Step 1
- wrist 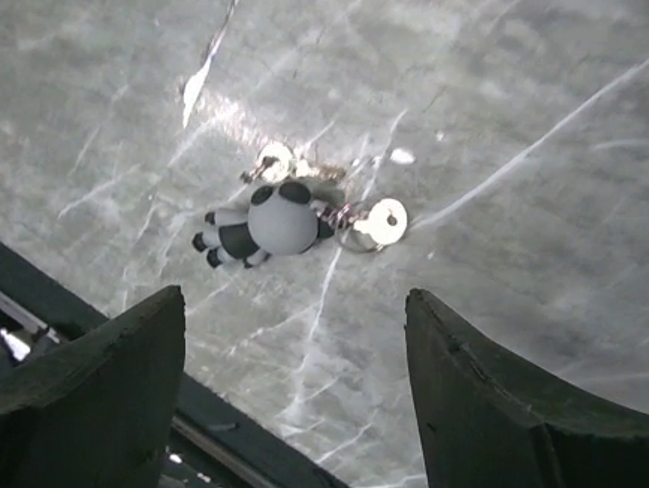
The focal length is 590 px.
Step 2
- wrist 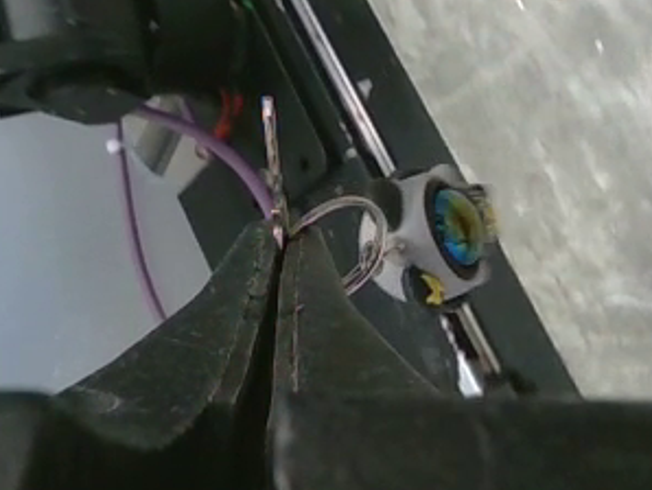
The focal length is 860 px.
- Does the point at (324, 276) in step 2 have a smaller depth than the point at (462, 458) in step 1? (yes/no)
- no
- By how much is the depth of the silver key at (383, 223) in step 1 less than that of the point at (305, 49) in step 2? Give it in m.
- 0.199 m
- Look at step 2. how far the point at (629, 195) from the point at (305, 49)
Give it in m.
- 0.176 m
